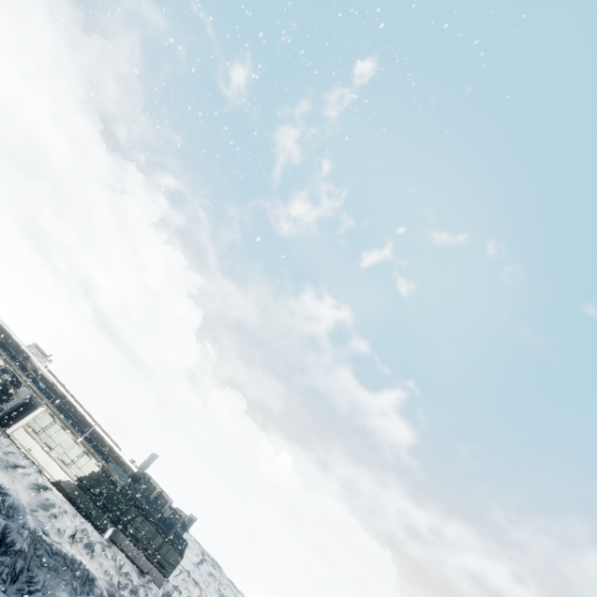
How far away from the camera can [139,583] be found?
2392cm

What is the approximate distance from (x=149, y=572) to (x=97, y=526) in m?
6.15

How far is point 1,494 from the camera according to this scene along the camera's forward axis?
12662 millimetres

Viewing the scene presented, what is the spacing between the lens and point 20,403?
24424mm

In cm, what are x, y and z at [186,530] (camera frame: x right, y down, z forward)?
(-1445, 2998, 3852)

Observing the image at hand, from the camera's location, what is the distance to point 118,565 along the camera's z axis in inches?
881

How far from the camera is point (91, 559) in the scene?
20562 millimetres

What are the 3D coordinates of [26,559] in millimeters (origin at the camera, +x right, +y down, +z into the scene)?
(-10487, 10080, 11565)

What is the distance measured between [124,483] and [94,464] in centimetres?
330

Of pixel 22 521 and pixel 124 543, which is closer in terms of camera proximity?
pixel 22 521

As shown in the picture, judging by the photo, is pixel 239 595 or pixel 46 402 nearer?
pixel 46 402

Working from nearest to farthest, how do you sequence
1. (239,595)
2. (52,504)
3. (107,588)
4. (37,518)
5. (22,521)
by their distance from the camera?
(22,521), (107,588), (37,518), (52,504), (239,595)

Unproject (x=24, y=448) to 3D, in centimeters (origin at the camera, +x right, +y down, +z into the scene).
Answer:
(-2172, 1195, 2382)

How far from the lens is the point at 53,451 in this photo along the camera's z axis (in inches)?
973

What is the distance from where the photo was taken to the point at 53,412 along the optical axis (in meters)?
25.8

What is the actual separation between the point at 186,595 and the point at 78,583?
26528 mm

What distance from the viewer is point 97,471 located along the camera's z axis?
84.8 ft

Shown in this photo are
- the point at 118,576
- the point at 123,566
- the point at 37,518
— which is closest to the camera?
the point at 37,518

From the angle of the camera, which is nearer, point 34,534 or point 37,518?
point 34,534

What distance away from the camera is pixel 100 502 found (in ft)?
83.2

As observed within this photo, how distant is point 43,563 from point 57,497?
46.5ft

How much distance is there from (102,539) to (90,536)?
2.33 metres

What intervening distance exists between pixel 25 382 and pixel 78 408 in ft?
17.3
